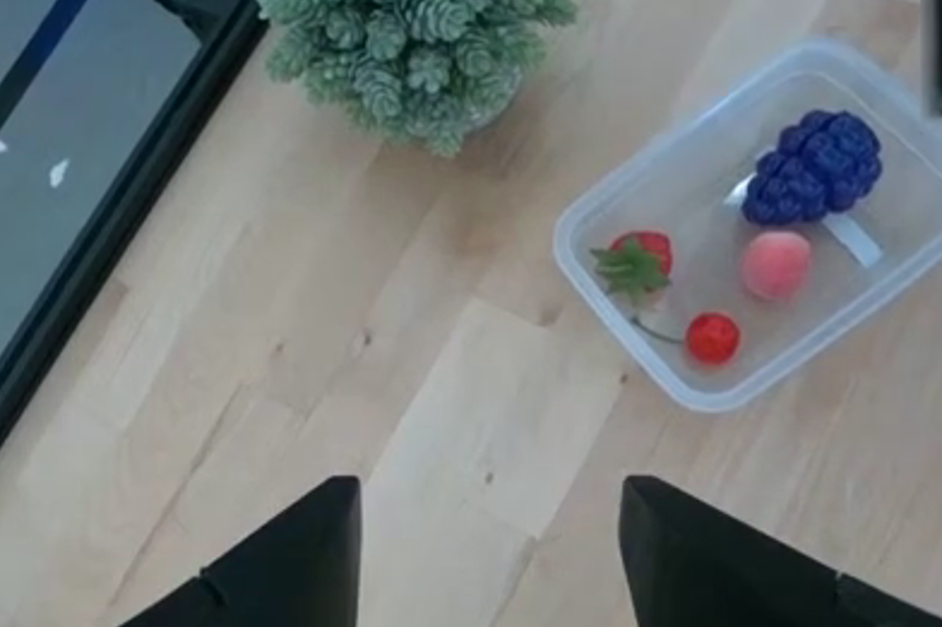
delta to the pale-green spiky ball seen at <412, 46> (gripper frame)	left by 1.8 centimetres / up by 7.8 centimetres / forward by 28.5 centimetres
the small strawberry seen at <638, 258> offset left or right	right by 9.2 centimetres
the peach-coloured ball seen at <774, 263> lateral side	right
